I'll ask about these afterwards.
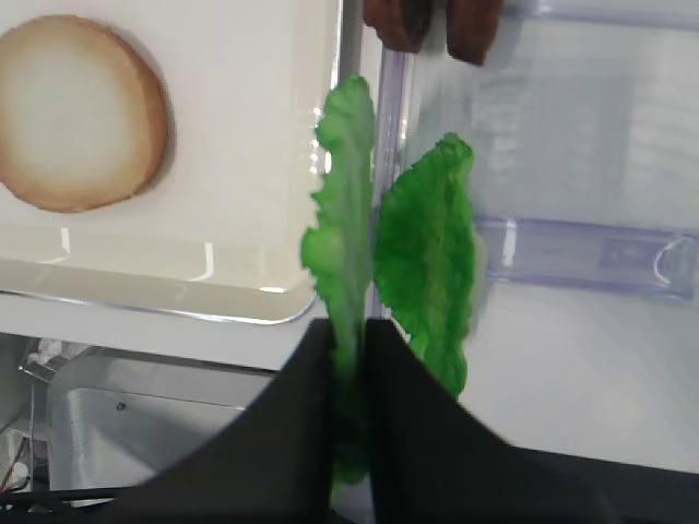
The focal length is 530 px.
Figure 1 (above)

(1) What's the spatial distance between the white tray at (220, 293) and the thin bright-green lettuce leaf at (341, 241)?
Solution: around 19.8cm
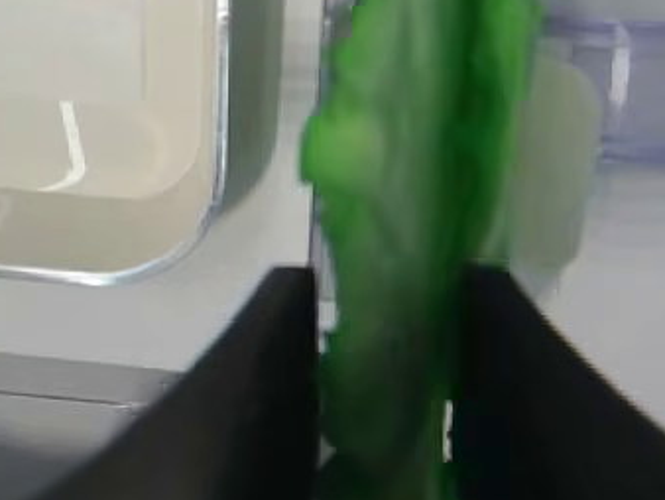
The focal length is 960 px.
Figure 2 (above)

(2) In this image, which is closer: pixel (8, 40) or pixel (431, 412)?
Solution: pixel (431, 412)
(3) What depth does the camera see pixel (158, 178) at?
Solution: around 23.5cm
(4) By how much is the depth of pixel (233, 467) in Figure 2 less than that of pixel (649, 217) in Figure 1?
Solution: 18.8cm
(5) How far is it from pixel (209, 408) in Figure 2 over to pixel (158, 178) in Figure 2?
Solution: around 15.5cm
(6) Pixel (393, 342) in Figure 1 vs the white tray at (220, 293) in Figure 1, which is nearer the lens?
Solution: pixel (393, 342) in Figure 1
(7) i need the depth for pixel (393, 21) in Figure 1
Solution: around 18.6cm
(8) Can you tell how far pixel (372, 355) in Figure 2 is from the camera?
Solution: around 11.2cm
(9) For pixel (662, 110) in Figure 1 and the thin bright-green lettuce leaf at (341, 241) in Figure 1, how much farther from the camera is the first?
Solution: around 14.4cm
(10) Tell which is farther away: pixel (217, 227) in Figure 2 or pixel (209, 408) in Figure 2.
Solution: pixel (217, 227) in Figure 2
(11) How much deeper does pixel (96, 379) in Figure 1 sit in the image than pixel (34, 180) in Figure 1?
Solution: around 31.8cm
